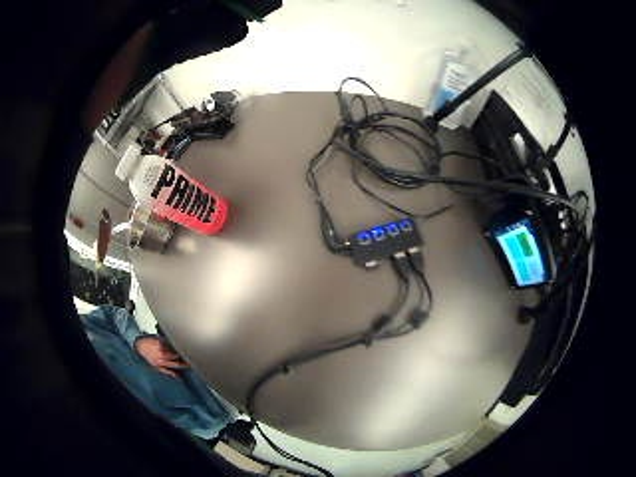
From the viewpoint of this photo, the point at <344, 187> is 0.202 metres away.
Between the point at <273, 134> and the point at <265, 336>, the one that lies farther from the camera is the point at <273, 134>.
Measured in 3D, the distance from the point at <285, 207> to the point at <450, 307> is 0.249 metres.
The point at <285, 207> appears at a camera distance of 0.209 metres.
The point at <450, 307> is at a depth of 0.125 metres.
